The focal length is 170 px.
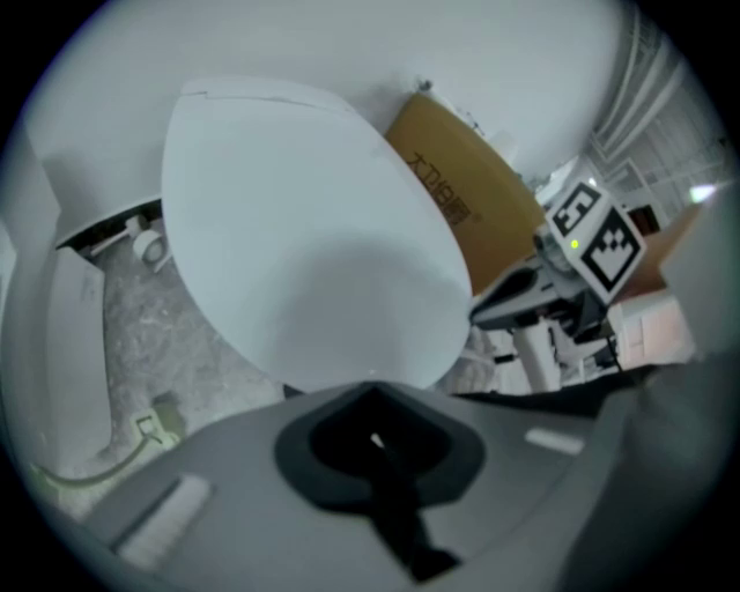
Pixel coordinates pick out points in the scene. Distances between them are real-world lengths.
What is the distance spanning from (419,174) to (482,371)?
42.17 inches

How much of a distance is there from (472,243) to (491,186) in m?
0.20

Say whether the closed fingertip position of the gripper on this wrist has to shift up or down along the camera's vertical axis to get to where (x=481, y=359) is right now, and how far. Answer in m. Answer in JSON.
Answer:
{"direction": "down", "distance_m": 0.275}

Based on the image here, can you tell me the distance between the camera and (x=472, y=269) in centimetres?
57.6

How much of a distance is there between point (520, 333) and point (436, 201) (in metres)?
0.60

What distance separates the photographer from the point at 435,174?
21.38 inches

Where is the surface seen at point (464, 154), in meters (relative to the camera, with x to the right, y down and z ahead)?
(0.310, -0.480, 0.443)

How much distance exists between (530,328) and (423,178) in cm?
72.6

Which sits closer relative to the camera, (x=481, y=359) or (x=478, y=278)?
(x=478, y=278)

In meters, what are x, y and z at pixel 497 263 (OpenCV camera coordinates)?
(0.422, -0.115, 0.502)

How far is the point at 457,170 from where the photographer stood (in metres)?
0.48

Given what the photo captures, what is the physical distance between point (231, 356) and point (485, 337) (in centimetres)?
117.5

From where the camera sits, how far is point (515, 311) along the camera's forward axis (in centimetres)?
14.2

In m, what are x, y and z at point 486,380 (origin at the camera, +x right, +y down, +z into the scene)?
(0.609, 0.446, 0.773)

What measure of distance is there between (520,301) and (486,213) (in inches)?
19.20

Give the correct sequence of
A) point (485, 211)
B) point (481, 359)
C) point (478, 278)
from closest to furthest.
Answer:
point (485, 211), point (478, 278), point (481, 359)

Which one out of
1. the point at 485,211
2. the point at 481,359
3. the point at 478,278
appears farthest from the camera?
the point at 481,359

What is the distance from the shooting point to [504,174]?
384 millimetres

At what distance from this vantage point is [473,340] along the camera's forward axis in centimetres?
98.0

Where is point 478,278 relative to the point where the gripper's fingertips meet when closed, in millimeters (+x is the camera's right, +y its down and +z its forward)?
(377, -123, 459)

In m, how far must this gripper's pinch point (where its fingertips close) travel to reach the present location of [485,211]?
0.61

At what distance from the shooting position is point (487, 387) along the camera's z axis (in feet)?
2.40

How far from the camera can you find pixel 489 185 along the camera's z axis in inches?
17.01

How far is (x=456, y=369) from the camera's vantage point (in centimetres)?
83.1
